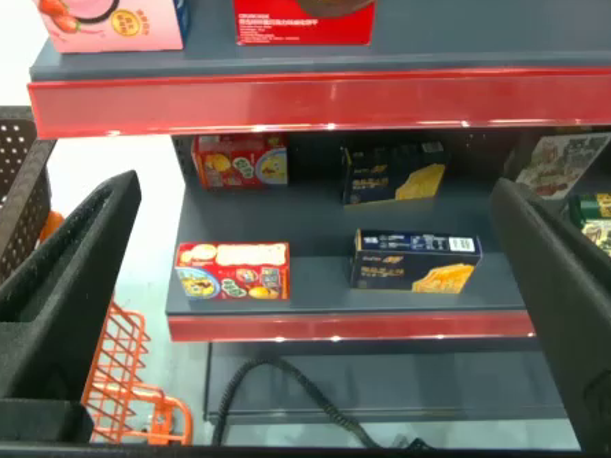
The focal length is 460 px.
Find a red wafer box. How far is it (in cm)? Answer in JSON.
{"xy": [228, 272], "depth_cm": 57.4}
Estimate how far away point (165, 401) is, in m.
0.877
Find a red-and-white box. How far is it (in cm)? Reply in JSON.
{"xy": [304, 4], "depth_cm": 28.6}
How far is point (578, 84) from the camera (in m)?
0.304
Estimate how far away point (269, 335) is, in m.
0.643
